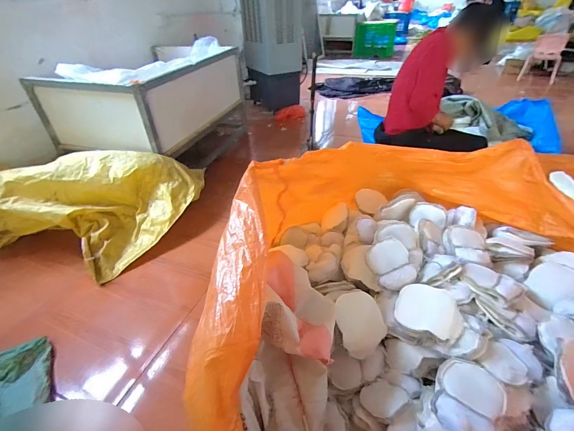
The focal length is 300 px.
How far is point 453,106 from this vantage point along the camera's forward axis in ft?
6.815

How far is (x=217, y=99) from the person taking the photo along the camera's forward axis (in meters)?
2.067

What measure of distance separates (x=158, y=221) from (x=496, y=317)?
138.7cm

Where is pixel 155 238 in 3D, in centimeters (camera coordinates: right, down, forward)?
(-63.0, 10.9, 145.3)

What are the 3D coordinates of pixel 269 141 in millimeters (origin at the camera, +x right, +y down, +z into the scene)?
(-140, -596, 2433)

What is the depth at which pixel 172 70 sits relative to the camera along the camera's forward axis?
5.294ft

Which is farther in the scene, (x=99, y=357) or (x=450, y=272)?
(x=99, y=357)

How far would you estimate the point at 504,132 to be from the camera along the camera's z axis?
1860mm

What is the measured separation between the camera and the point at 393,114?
154.5 centimetres

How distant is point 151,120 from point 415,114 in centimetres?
130.8

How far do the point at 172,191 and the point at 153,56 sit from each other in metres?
1.452

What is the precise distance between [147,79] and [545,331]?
183.5cm

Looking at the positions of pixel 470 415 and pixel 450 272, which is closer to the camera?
pixel 470 415

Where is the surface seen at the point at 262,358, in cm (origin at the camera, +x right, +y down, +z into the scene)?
(-6.6, 38.9, 82.7)

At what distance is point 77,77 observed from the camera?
61.76 inches

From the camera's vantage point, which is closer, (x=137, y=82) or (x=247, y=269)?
(x=247, y=269)

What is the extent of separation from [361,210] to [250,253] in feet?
2.515

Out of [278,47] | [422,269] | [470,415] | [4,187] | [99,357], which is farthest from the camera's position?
[278,47]

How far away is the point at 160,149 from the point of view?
161.2cm

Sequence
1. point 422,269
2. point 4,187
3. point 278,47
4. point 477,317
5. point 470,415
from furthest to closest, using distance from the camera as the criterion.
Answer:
point 278,47
point 4,187
point 422,269
point 477,317
point 470,415

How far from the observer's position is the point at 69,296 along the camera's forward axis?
124.7cm

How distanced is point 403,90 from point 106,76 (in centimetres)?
153.4

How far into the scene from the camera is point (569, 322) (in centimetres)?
81.2
